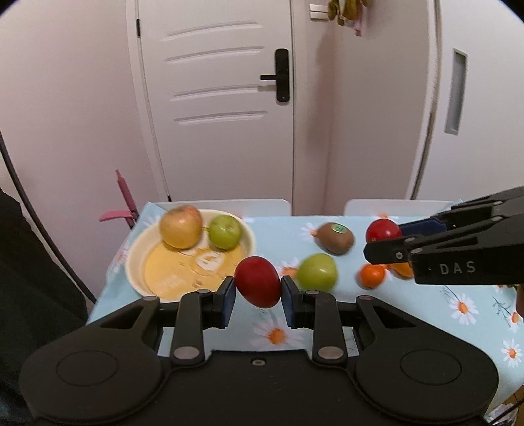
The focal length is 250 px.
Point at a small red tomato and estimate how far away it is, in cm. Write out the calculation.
Location: (257, 281)
Endpoints: (243, 259), (274, 305)
Size in pixels = √((274 - 243)² + (305 - 259)²) = 55 px
True size ≈ 3.4 cm
Depth = focal length · true size / size in pixels = 250 · 3.4 / 55 = 15.5 cm
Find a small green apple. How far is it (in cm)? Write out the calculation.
Location: (224, 229)
Endpoints: (224, 214), (224, 250)
Size in pixels = 250 - 214 = 36 px
True size ≈ 5.4 cm
Depth = focal length · true size / size in pixels = 250 · 5.4 / 36 = 37.5 cm
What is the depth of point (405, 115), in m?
0.450
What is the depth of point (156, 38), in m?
0.879
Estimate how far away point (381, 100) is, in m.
0.559
